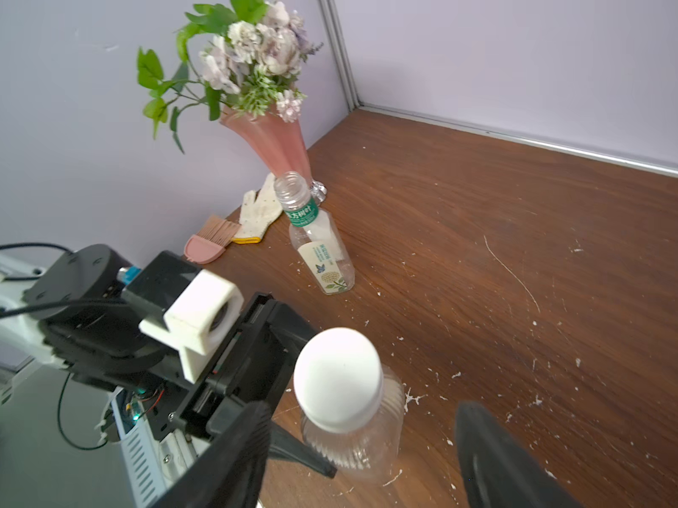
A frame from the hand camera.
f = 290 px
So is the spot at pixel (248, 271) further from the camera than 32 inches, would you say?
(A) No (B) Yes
(A)
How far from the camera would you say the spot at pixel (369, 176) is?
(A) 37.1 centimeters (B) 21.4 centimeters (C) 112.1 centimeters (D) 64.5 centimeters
(D)
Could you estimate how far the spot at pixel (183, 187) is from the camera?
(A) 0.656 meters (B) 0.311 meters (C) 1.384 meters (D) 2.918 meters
(A)
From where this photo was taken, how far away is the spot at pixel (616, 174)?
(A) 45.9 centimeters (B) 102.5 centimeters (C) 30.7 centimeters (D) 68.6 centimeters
(A)
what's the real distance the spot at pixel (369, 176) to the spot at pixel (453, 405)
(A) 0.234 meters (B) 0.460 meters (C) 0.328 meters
(B)
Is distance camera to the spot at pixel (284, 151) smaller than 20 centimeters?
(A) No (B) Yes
(A)
